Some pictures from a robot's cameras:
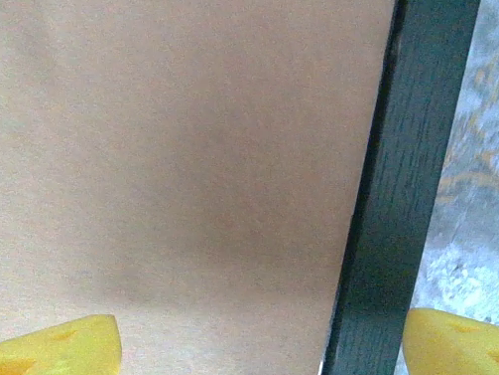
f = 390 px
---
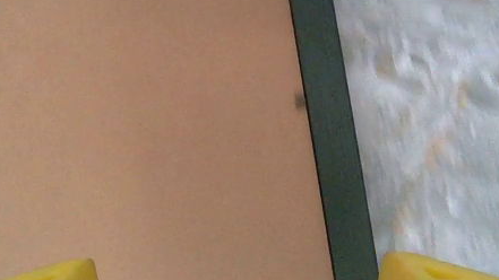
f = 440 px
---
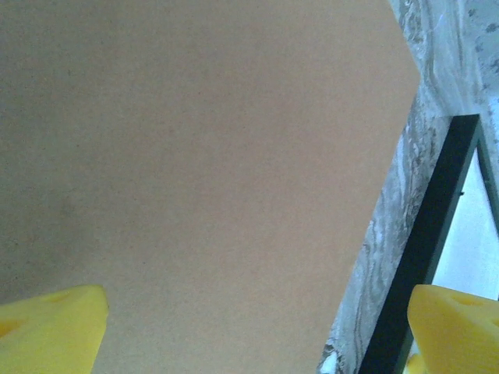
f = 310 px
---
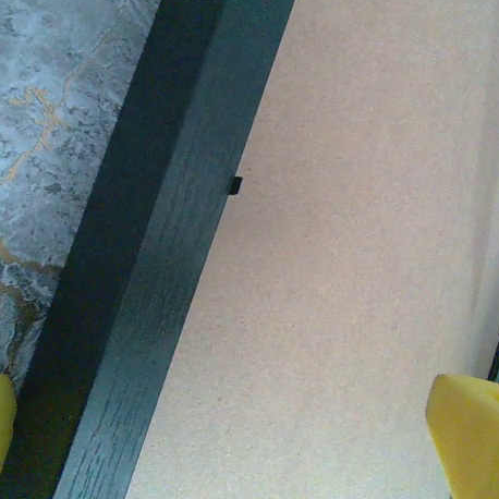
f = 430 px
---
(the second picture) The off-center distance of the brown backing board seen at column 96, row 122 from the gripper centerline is 2.6 inches left.
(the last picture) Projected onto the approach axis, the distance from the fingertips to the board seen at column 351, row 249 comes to 3.8 inches.
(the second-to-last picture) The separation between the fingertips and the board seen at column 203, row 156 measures 2.7 inches.
